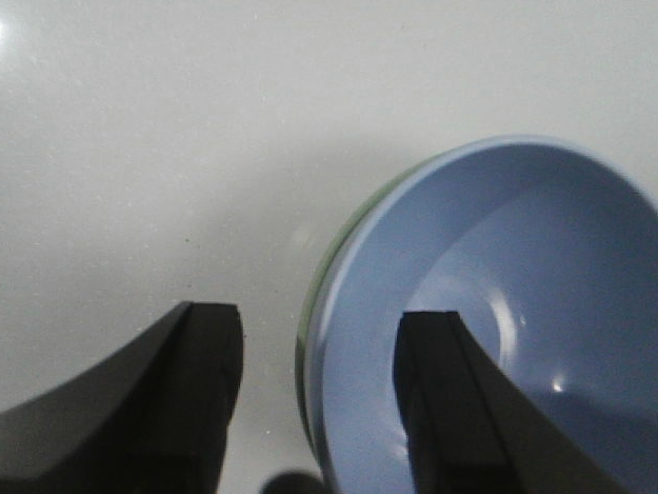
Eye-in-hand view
What distance separates the spot at 121,126 from the camera? Answer in cm. A rough figure will do.
20

Which is nearer to us in this shot, the spot at 545,166 or the spot at 302,192?
spot at 545,166

From the camera, how far is the spot at 596,30? Answer in cm. A rough figure will do.
23

What's the depth of the spot at 147,119 in this frame? Answer in cm. A rough figure will do.
20

